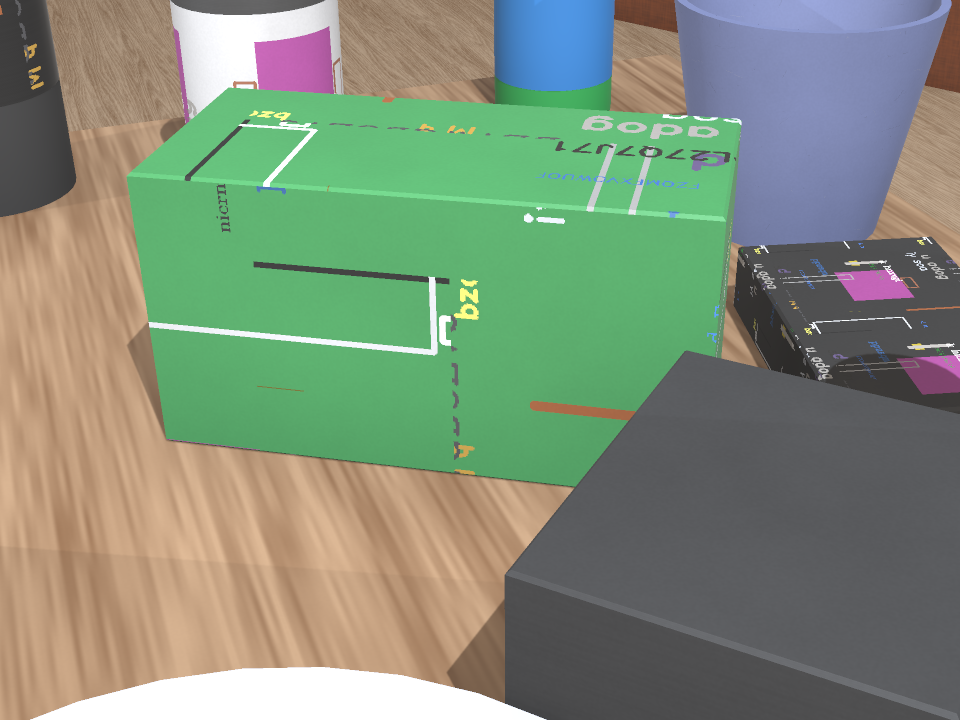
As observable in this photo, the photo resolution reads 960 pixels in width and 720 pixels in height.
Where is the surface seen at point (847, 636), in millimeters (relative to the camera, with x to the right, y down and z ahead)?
(58, 44, 216)

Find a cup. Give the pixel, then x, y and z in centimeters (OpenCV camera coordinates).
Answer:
(810,104), at (10.2, -7.9, 42.0)

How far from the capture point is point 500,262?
0.31m

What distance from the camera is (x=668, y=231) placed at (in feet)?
0.98

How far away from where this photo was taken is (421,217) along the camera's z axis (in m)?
0.31

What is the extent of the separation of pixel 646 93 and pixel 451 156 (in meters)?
0.29

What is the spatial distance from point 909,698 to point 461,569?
5.06 inches

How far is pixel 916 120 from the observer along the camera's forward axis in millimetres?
2814

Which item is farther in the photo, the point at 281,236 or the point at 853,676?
the point at 281,236

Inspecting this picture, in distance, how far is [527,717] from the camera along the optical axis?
239 mm

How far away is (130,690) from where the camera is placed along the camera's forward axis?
24.7 cm

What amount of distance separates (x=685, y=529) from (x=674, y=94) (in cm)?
38.7

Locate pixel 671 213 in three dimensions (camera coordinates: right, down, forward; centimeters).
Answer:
(4.2, -3.2, 29.9)

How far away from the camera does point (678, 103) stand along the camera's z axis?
1.923 ft

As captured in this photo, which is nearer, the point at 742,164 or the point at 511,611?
the point at 511,611

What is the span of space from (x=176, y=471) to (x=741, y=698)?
0.18 m

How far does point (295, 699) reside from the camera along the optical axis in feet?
0.81

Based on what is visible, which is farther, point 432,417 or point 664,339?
point 432,417
